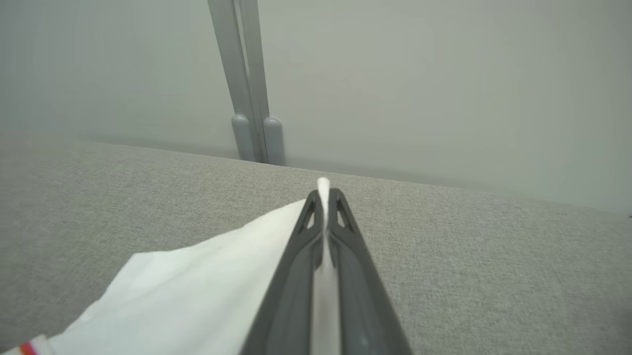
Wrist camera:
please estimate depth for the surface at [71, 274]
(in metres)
0.170 m
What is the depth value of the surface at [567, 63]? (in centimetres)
31.9 cm
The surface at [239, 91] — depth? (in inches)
18.0 in
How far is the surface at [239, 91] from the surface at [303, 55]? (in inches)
5.7 in
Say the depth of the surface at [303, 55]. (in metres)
0.391 m
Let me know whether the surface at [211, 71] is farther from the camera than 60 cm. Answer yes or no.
No
